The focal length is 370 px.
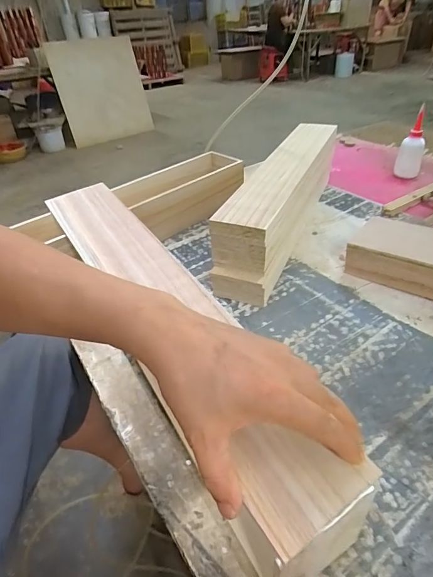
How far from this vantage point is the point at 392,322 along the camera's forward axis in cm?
56.3

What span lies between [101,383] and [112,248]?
0.195 metres

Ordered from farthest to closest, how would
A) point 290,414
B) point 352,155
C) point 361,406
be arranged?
1. point 352,155
2. point 361,406
3. point 290,414

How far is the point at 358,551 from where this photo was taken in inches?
13.58

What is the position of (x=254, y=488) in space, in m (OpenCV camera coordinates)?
(0.028, 0.146, 0.266)

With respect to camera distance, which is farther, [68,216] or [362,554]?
[68,216]

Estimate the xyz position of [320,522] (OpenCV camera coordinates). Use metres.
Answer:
(0.071, 0.159, 0.249)

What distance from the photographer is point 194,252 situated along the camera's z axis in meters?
0.765

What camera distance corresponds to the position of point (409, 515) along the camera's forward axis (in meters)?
0.364

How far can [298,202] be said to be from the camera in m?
0.697

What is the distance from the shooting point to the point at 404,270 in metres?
0.596

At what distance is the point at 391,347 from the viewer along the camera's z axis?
1.731 ft

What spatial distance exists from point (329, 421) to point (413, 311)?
397 mm

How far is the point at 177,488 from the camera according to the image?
40.3 cm

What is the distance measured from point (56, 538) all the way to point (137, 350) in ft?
3.190

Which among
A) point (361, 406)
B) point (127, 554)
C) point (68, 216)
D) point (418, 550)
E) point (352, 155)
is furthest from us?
point (352, 155)

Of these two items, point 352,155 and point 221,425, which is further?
point 352,155

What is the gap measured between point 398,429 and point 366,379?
74 millimetres

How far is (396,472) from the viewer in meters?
0.396

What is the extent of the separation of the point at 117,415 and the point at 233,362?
0.935 ft

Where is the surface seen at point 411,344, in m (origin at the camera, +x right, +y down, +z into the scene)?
(0.282, 0.080, 0.530)

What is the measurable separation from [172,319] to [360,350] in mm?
359

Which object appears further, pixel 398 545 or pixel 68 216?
pixel 68 216
